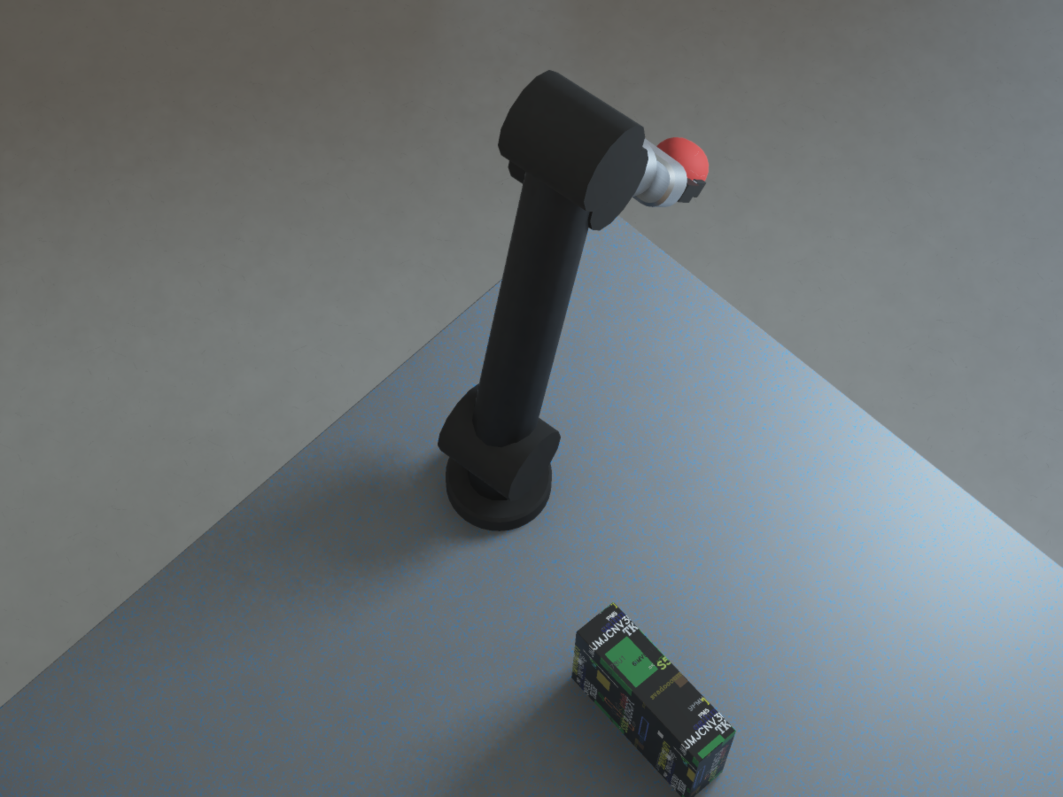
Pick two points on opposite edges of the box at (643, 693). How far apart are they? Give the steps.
Real span: about 24.9 cm
Endpoints: (582, 627), (718, 774)
Apparent span = sqrt((718 - 582)^2 + (774 - 627)^2) = 200 px
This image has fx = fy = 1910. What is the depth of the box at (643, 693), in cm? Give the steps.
Depth = focal length * real span / apparent span = 1910 * 24.9 / 200 = 237.8 cm
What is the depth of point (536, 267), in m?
2.147
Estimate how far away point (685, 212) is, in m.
3.890
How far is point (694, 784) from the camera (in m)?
2.294
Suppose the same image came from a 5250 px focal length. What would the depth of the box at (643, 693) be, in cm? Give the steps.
Depth = focal length * real span / apparent span = 5250 * 24.9 / 200 = 653.6 cm
